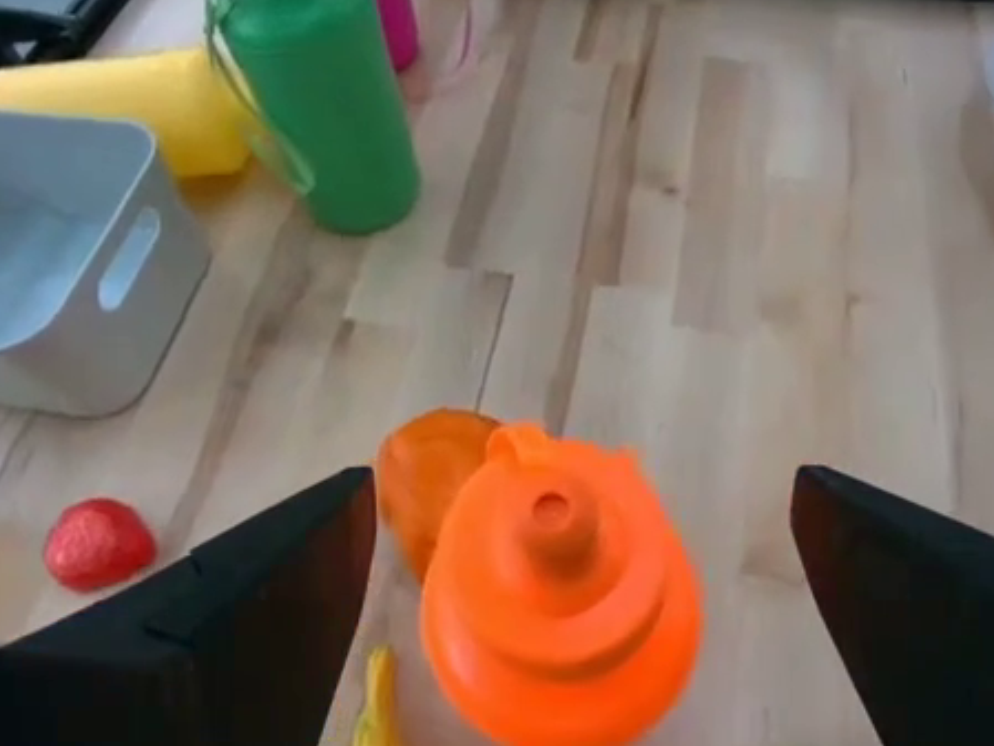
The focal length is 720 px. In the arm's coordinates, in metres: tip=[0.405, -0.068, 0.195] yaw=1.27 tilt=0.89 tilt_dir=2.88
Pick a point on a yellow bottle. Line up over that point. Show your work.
Yellow bottle: pixel (160, 91)
Spot straight below the gripper: (582, 681)
Gap right in the image ≈ -0.222 m
Gap up in the image ≈ 0.299 m
Image right, in the arm's axes = (cos(yaw), sin(yaw)) = (cos(1.27), sin(1.27)) = (0.296, 0.955)
Image up, in the arm's axes = (-sin(yaw), cos(yaw)) = (-0.955, 0.296)
Move = gap right · image right + gap up · image up = -0.222 · (0.296, 0.955) + 0.299 · (-0.955, 0.296) = (-0.351, -0.124) m
Goal = tip + move = (0.405, -0.068) + (-0.351, -0.124) = (0.054, -0.192) m
Length of the move = √((-0.351)² + (-0.124)²) = 0.372 m
Lined up already (within 0.02 m)? 0.372 ≥ 0.02, so no
